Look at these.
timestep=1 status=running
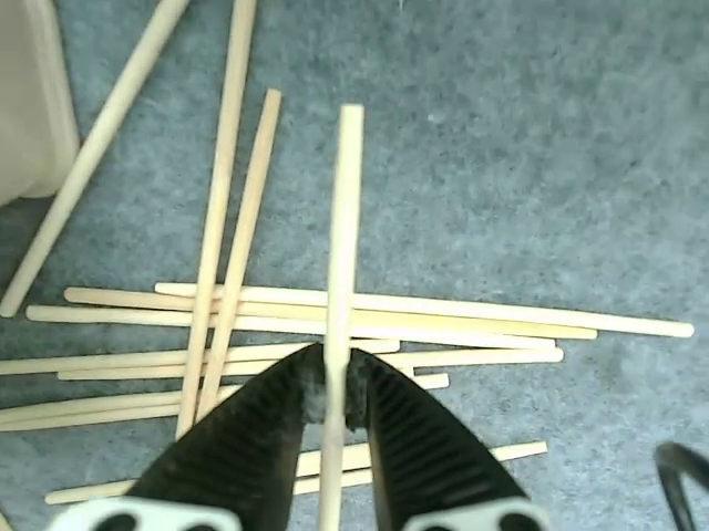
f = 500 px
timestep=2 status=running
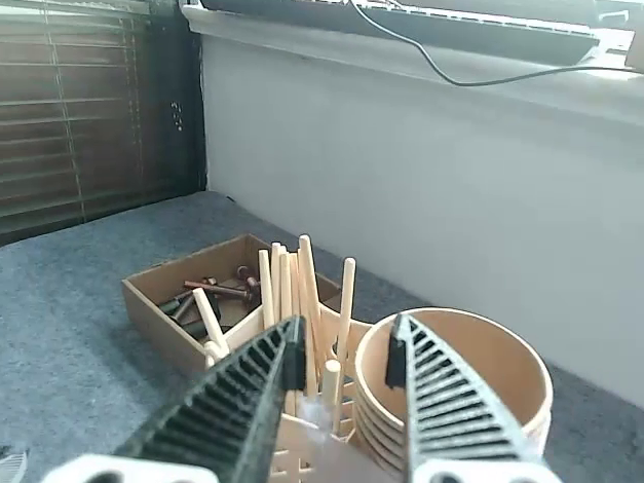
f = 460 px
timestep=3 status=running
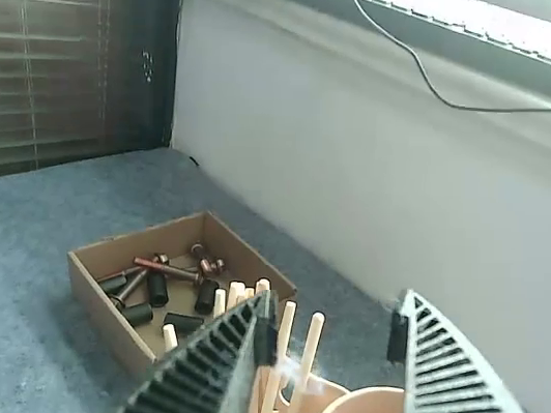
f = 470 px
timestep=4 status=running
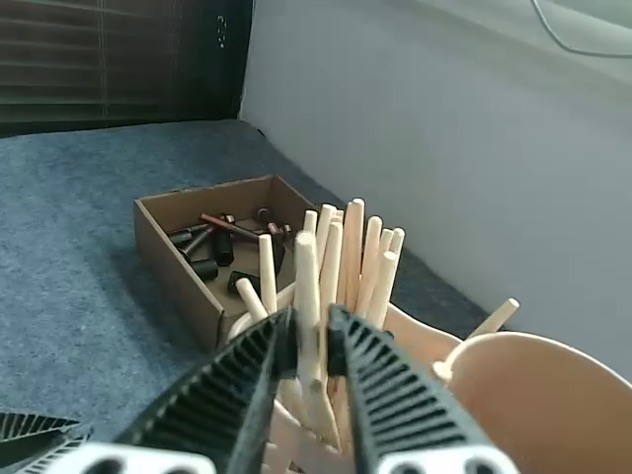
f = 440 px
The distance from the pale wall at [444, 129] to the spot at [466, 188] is 79 millimetres.
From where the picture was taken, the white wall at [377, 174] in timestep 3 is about 484 millimetres away.
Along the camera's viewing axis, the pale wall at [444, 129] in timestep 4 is 565 millimetres out.
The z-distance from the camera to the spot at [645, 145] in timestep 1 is 156 millimetres.
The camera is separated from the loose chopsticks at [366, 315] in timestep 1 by 181 millimetres.
